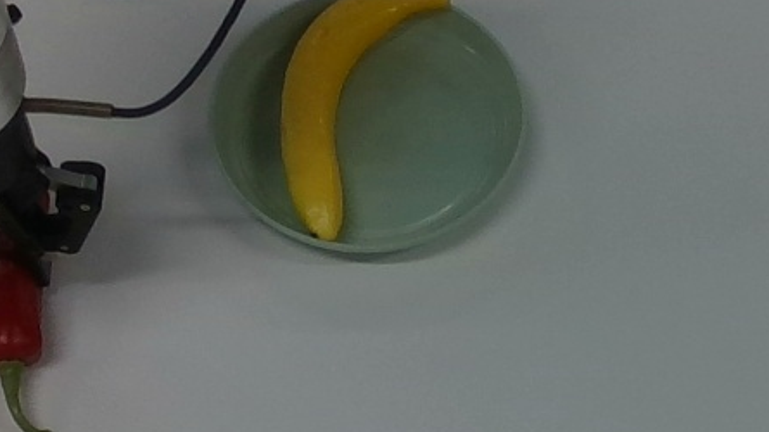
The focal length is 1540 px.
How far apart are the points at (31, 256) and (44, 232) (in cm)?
2.0
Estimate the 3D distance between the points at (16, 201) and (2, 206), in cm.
1.2
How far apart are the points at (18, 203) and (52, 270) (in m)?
0.082
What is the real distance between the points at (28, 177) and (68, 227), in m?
0.049
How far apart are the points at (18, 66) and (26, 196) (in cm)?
10.5
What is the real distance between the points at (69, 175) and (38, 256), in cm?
7.7
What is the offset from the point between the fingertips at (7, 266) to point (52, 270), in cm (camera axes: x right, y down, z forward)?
3.0, 0.3, -1.0
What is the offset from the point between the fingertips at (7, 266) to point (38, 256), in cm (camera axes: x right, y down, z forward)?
2.8, -0.4, -2.9
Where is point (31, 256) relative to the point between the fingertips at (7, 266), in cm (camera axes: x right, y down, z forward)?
2.5, -0.3, -3.3
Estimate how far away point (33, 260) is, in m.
0.891
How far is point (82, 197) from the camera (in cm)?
83.6
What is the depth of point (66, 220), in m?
0.851
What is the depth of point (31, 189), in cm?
82.4
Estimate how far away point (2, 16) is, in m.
0.712
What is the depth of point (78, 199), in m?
0.835
